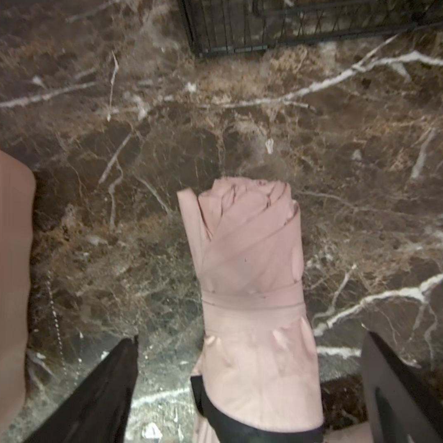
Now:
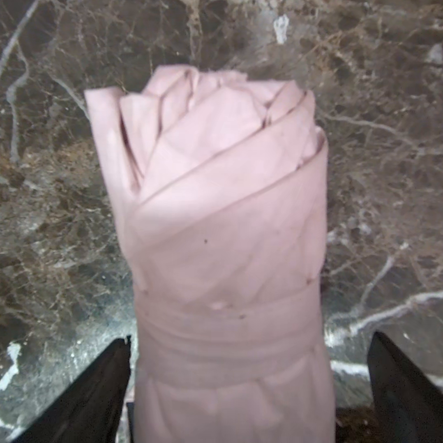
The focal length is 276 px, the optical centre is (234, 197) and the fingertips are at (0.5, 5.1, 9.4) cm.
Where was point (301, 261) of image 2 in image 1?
[290, 270]
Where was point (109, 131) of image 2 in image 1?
[193, 212]
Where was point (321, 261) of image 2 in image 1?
[302, 273]
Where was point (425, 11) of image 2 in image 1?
[348, 133]
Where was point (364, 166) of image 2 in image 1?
[324, 219]
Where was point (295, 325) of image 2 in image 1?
[291, 302]
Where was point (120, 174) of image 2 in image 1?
[200, 233]
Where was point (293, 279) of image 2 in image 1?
[287, 279]
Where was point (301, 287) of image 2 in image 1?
[291, 283]
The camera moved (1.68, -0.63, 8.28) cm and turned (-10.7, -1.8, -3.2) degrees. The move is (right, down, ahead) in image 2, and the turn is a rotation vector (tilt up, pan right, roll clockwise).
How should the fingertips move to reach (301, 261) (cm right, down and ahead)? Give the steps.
Same point in image 1: (290, 270)
Lens distortion: small, but non-square pixels can throw off triangulation
Estimated depth ~ 7.7 cm
Right of the camera = (x - centre x) * depth / focal length = (301 - 234) * 7.7 / 276 = 1.9 cm
Down from the camera = (y - centre y) * depth / focal length = (261 - 197) * 7.7 / 276 = 1.8 cm
Offset = (right, down, depth) - fingertips = (1.9, 1.8, 7.7) - (0.5, 5.1, 9.4) = (1.4, -3.3, -1.7) cm
Between the fingers? no
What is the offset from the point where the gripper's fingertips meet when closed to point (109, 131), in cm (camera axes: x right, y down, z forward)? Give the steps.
Same point in image 1: (193, 212)
Lens distortion: small
Without the rotation = (193, 212) rotated by (10.7, 1.8, 3.2) degrees = (202, 158)
Parallax in x = 202 - 109 = 93 px
Pixels from centre = 202 - 234 = -32 px
Depth = (focal length * move right - pixels from centre * move ahead) / parallax = (276 * 1.68 - (-32) * 8.28) / 93 = (463.68 - (-264.96)) / 93 = 728.64 / 93 = 7.8 cm
Right of the camera ~ -3.5 cm
Down from the camera ~ -1.7 cm
Offset = (right, down, depth) - fingertips = (-3.5, -1.7, 7.8) - (0.5, 5.1, 9.4) = (-4.0, -6.8, -1.6) cm
Between the fingers? no
